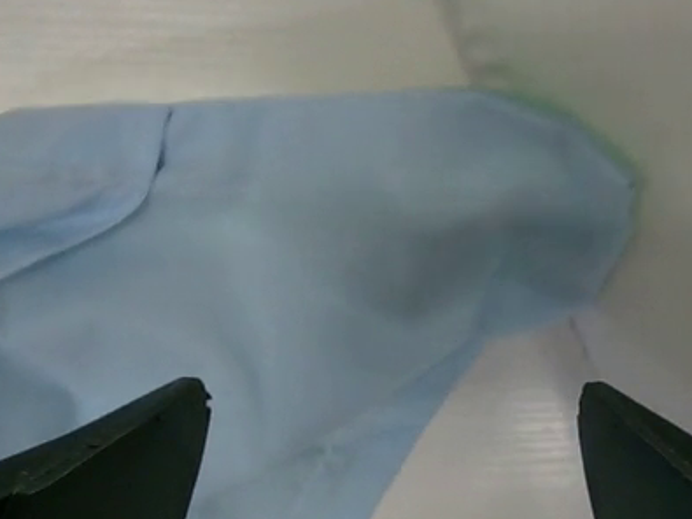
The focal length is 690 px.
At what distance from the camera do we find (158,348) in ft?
0.83

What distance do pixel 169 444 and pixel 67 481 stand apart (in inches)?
1.44

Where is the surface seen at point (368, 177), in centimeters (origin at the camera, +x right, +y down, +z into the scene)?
(0.9, -2.9, 24.9)

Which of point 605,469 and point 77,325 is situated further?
point 77,325

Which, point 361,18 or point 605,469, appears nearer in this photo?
point 605,469

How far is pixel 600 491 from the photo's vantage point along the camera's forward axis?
12.6 centimetres

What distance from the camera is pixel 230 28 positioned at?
0.899 ft

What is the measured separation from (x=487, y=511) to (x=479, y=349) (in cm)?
8.1

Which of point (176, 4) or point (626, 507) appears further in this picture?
point (176, 4)

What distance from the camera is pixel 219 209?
0.829 ft

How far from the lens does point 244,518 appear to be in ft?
0.99

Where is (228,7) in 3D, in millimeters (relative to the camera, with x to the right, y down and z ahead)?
(-44, -95, 273)

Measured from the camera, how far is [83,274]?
0.25 m

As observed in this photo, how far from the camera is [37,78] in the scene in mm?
279

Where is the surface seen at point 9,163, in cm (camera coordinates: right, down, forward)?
(-11.1, -3.1, 24.3)

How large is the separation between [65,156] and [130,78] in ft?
0.16

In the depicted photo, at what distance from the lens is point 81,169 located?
9.64 inches

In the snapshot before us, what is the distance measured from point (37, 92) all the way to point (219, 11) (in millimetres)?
76

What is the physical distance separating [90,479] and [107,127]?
0.572 feet

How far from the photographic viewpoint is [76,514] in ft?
0.31
